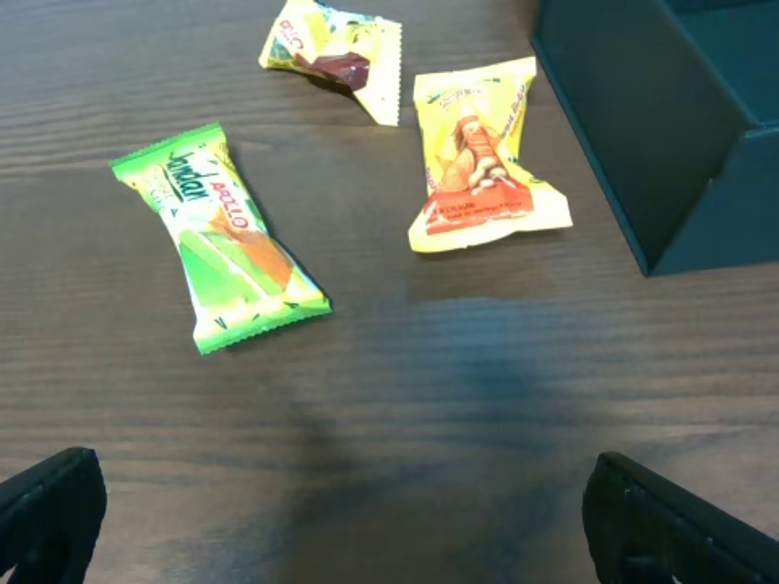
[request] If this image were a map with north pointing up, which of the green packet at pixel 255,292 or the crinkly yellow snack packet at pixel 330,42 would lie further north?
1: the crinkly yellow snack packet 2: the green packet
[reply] 1
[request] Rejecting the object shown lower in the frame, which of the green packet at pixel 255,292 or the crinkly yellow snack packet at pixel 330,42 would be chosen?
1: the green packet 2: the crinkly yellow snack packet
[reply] 2
